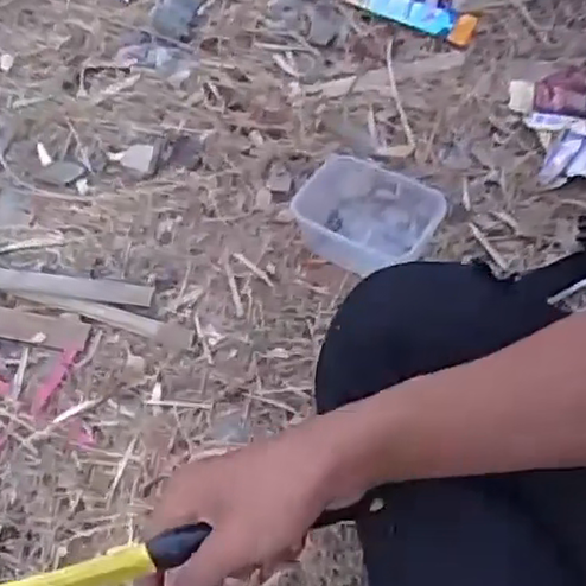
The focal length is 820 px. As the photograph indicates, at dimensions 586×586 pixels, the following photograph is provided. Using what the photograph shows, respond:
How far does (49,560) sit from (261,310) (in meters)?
0.242

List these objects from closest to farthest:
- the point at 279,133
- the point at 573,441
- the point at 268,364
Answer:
the point at 573,441 → the point at 268,364 → the point at 279,133

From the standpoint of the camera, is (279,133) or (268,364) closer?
(268,364)

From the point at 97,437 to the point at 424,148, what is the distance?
0.376 m

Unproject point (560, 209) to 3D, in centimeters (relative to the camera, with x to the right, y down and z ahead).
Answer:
(22.1, -6.8, 70.8)

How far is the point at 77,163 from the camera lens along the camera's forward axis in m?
0.724

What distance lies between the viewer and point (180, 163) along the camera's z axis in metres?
0.721

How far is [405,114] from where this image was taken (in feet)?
2.485

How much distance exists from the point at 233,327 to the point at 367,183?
172 mm

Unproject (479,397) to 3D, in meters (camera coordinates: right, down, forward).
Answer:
(0.092, 0.053, 0.411)

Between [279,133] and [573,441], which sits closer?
[573,441]

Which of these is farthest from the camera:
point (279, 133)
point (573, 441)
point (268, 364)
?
point (279, 133)

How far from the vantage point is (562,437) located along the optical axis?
0.413m

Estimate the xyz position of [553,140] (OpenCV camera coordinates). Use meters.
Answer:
(0.219, -0.127, 0.727)

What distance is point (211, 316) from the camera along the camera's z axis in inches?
24.84

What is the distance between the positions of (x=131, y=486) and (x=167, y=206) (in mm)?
253

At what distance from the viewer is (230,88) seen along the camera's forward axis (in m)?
0.769

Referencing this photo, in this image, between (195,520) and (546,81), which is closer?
(195,520)

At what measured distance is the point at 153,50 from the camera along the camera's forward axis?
0.798 m

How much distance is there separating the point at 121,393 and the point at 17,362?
0.289 feet

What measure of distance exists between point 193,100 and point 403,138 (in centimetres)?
19.3

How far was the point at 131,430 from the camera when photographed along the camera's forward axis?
578mm

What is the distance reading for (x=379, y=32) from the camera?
81.2cm
